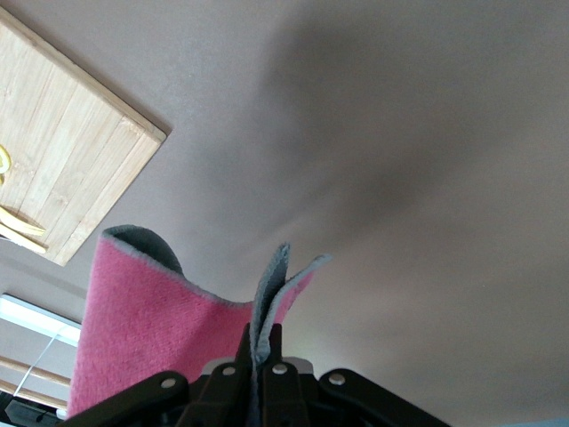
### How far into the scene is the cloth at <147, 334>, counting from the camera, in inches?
6.6 in

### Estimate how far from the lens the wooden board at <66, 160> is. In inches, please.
14.7 in

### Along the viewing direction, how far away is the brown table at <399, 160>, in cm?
32.6 cm

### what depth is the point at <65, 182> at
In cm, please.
39.7 cm

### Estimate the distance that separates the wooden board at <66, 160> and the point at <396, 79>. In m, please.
0.347 m

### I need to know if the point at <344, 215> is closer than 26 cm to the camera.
nope

